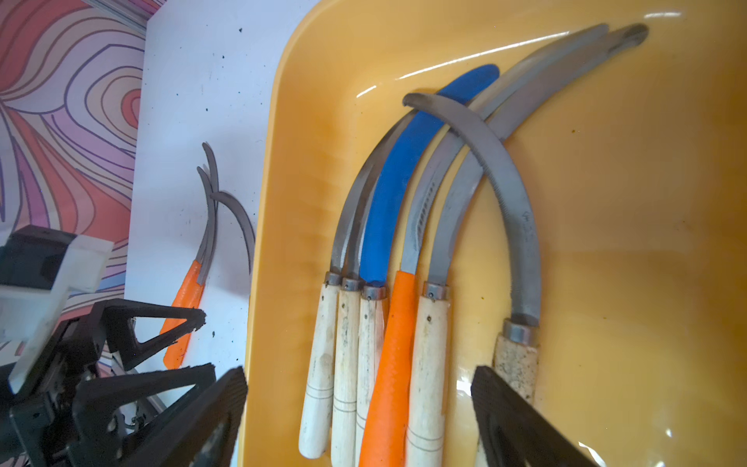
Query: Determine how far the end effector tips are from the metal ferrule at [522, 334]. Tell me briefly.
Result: Estimated at 9.6 centimeters.
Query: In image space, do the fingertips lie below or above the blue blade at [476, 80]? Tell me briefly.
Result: In the frame, the fingertips are below the blue blade at [476, 80].
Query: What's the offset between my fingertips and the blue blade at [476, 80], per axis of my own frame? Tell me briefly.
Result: Roughly 7.4 centimeters to the right, 9.6 centimeters up and 13.6 centimeters forward.
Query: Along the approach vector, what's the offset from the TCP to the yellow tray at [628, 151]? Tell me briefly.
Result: Around 7.5 centimeters to go.
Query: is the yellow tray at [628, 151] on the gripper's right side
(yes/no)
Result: yes
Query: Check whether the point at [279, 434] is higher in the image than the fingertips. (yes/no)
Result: No.
